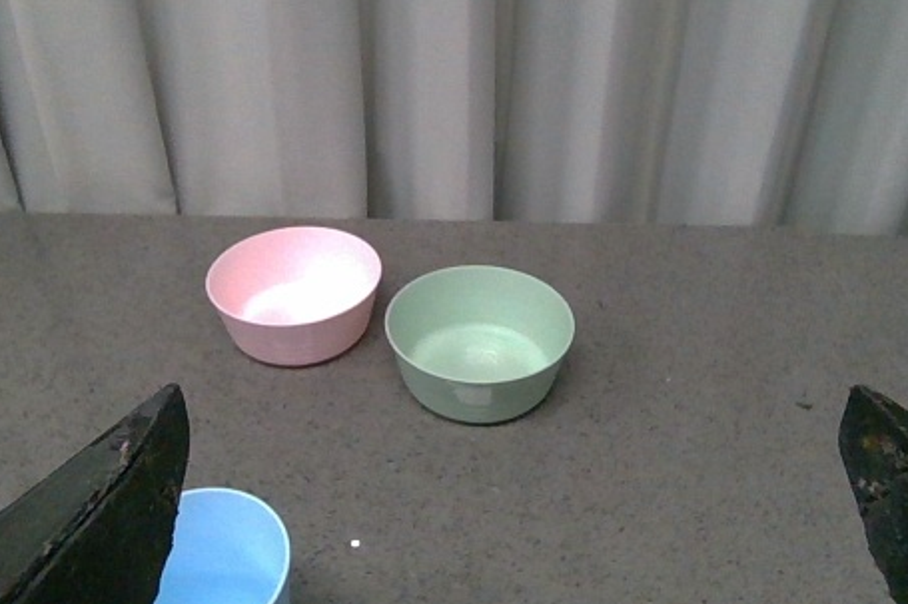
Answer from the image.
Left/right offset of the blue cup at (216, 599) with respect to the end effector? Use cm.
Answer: 11 cm to the left
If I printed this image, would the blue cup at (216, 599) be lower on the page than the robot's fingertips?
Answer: yes
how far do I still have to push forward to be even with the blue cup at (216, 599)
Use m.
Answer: approx. 0.16 m
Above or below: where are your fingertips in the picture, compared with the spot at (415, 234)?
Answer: below
